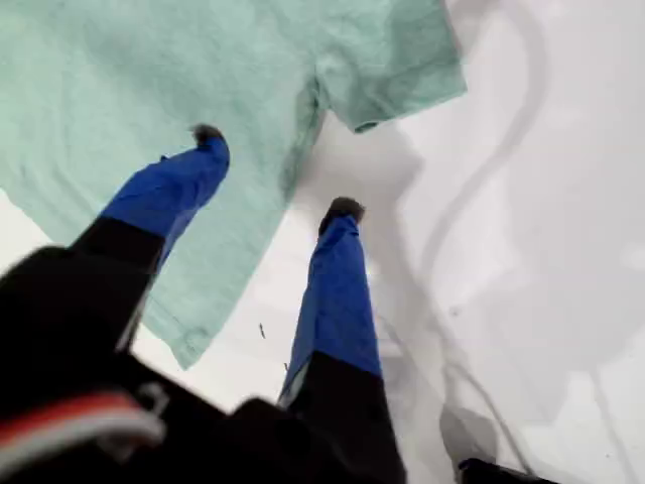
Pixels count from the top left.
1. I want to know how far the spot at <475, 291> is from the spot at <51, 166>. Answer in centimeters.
30.1 cm
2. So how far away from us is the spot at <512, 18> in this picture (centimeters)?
24.8 cm
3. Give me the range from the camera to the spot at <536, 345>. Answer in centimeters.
27.8 cm
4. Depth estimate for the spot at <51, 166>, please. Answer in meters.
0.357 m
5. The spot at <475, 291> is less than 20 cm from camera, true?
Nope
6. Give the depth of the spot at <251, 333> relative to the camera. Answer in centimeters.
34.6 cm
